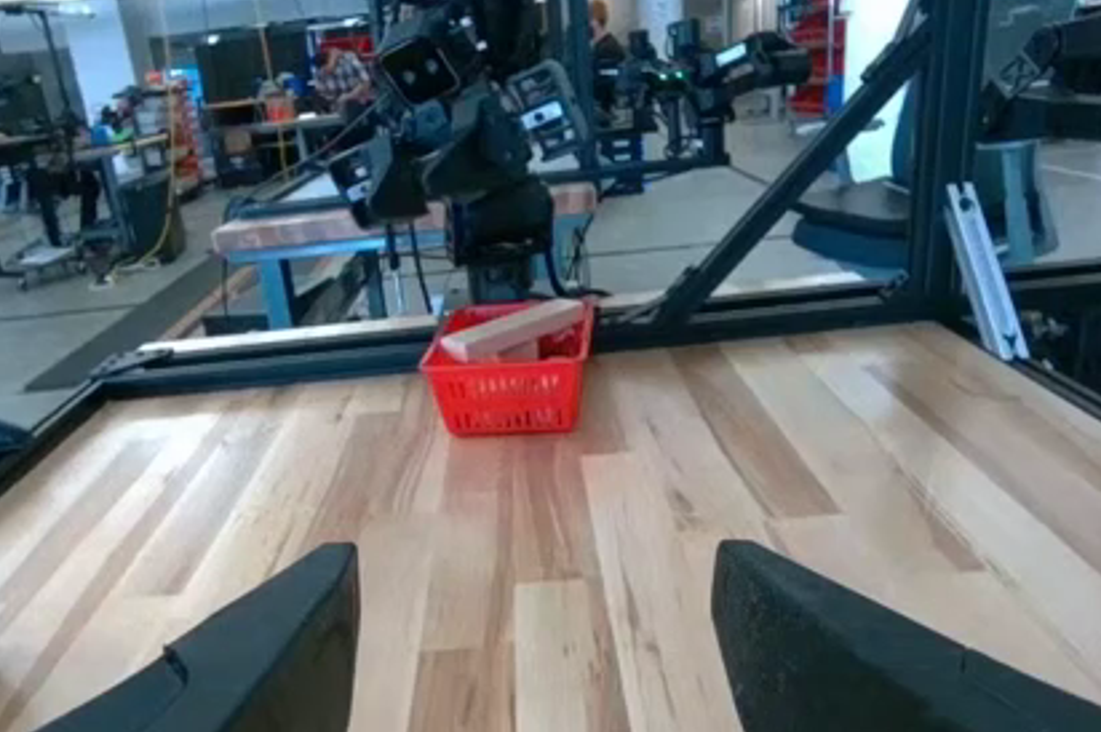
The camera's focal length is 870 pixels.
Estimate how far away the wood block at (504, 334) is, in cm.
67.4
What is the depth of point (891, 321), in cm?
74.5
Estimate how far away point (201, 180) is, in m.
4.203
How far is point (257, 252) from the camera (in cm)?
196.1
